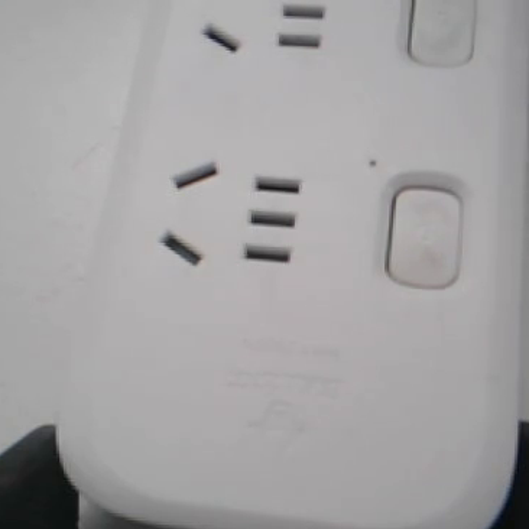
The switch at pixel (x=422, y=260) is approximately 10 millimeters in width.
The camera sees the switch at pixel (x=422, y=260) at a depth of 105 millimeters.
Going straight from the switch at pixel (x=422, y=260) to the power strip at pixel (x=294, y=375) covers 26 millimeters.
